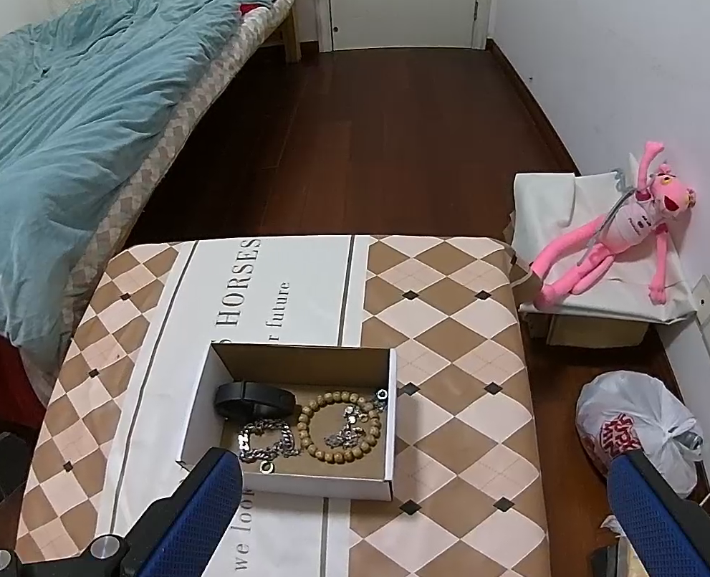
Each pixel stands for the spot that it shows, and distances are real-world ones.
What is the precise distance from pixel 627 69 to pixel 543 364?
2.586 ft

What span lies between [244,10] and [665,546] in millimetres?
1892

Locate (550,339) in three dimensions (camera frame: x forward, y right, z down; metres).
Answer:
(0.854, 0.406, 0.103)

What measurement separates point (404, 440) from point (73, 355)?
17.42 inches

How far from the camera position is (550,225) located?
92.8 centimetres

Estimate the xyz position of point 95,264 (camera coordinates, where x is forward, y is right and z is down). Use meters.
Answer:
(0.660, -0.444, -0.048)

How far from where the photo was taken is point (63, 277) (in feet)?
1.84

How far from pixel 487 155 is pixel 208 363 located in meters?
1.36

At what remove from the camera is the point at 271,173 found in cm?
149.4

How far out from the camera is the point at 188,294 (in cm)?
54.5

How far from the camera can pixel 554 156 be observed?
56.82 inches

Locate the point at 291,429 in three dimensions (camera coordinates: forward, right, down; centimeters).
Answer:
(41.4, -6.5, 13.5)

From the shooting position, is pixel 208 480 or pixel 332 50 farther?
pixel 332 50

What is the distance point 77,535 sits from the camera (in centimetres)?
34.8

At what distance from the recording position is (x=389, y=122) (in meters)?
1.66

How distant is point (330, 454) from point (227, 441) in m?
0.11

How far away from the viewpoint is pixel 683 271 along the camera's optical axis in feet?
2.40

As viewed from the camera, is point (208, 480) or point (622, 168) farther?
point (622, 168)

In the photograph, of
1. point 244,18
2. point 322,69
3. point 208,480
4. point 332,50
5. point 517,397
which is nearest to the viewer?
point 208,480

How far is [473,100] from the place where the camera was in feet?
5.83

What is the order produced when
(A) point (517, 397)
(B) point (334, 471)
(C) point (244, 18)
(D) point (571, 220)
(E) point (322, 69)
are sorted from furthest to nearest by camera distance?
(E) point (322, 69) > (C) point (244, 18) > (D) point (571, 220) > (A) point (517, 397) > (B) point (334, 471)

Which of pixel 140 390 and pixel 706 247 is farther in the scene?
pixel 706 247

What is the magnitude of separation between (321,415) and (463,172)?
119.1 centimetres
